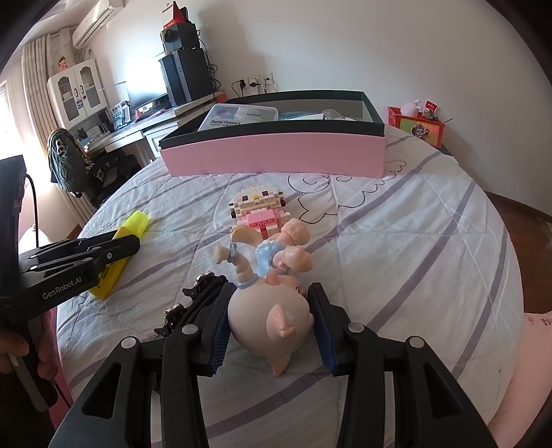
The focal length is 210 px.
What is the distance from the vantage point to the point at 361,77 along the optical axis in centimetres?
93.0

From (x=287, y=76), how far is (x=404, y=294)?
4.628 feet

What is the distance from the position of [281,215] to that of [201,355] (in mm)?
110

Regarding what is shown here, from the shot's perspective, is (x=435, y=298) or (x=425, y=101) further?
(x=425, y=101)

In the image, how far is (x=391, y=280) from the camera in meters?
0.114

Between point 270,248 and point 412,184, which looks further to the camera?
point 412,184

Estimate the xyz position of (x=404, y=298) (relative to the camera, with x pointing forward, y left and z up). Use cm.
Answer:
(10.3, -7.8, -3.6)

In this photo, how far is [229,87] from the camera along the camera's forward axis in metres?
1.186

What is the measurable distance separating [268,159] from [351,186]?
0.304 feet

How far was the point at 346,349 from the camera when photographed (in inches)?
2.63

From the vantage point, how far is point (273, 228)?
14.6 centimetres

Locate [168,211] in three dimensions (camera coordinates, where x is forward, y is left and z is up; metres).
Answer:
(0.209, 0.112, 0.027)

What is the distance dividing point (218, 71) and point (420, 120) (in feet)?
4.337

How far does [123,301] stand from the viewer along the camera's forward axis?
13.2 centimetres

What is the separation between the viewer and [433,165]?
0.195m

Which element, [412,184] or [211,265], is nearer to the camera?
[211,265]

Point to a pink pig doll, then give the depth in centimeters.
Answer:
(271, 324), 7.7 centimeters

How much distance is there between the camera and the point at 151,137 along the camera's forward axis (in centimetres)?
101.9
